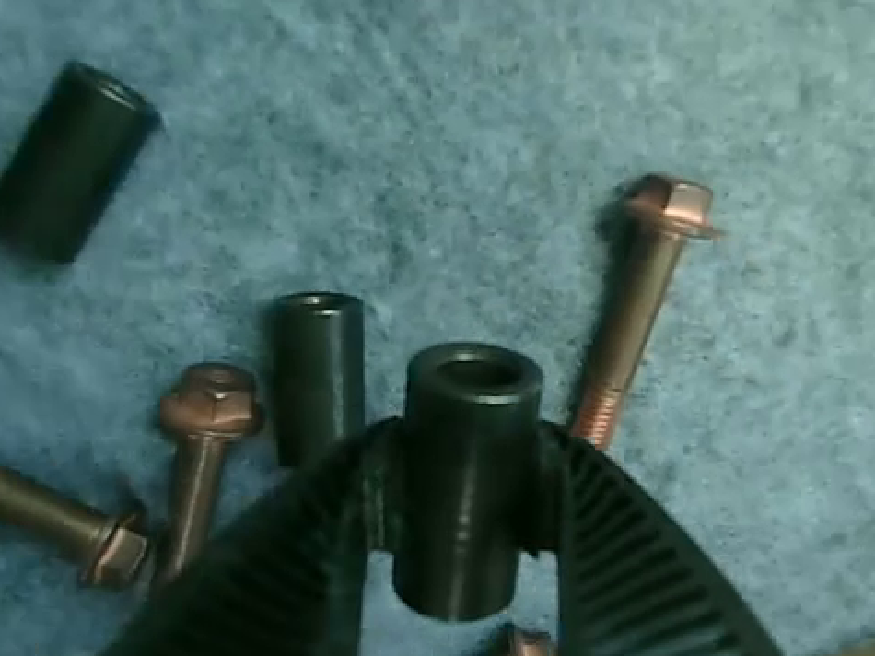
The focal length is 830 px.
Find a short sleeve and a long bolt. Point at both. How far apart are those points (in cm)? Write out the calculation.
Short sleeve: at (315, 373), depth ≈ 16.2 cm
Long bolt: at (634, 306), depth ≈ 17.1 cm
Offset across the image ≈ 6.5 cm
Depth offset = 17.1 - 16.2 = 0.9 cm
Distance = sqrt(offset across the image^2 + depth offset^2) = sqrt(6.5^2 + 0.9^2) = 6.6 cm
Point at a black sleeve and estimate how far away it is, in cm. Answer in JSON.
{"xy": [470, 527], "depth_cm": 11.3}
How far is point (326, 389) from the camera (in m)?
0.163
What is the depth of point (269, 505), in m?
0.102
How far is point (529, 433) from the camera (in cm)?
11.4
